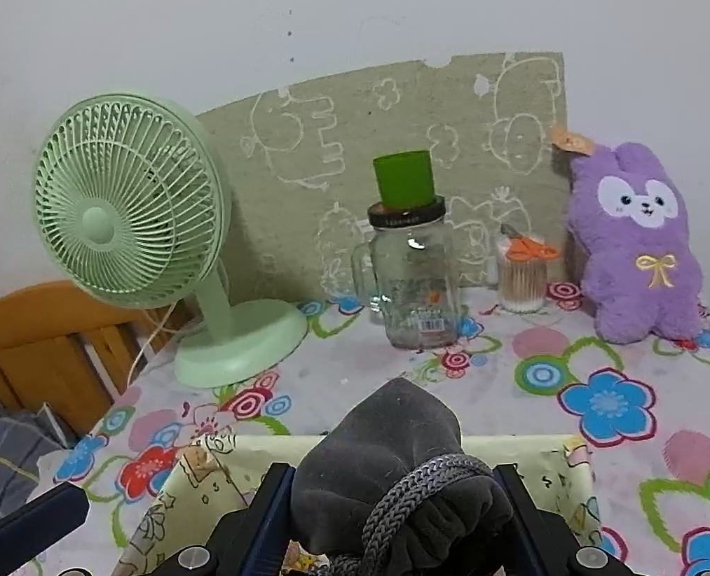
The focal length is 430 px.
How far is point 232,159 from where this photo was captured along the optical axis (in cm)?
52.6

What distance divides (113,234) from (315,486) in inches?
12.66

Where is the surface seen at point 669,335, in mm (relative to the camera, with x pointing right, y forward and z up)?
(301, 334, -33)

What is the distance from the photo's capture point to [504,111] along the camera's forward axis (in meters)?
0.43

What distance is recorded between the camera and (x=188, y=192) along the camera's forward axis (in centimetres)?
33.2

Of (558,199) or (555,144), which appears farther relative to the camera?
(558,199)

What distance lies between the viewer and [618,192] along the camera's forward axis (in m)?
0.36

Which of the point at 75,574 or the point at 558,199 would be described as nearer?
the point at 75,574

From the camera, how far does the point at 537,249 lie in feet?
1.29

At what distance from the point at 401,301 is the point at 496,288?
6.42 inches

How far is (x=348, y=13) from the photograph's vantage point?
0.42 meters

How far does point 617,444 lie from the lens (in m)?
0.25

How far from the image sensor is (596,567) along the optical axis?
0.192 ft

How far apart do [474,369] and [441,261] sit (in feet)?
0.34

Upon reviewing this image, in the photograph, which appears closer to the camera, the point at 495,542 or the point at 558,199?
the point at 495,542

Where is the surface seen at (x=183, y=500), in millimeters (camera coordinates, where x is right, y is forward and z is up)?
(-88, 183, -101)

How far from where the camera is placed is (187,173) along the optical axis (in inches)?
12.74

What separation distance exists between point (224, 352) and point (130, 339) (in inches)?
12.90

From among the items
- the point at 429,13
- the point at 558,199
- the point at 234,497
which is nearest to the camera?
the point at 234,497

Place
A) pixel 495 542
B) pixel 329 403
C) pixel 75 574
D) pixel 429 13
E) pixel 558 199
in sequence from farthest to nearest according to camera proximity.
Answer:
pixel 558 199
pixel 429 13
pixel 329 403
pixel 495 542
pixel 75 574

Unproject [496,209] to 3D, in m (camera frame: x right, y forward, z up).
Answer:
(0.163, 0.484, 0.096)

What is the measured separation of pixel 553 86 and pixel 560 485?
16.61 inches

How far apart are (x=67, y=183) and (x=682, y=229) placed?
57.5cm
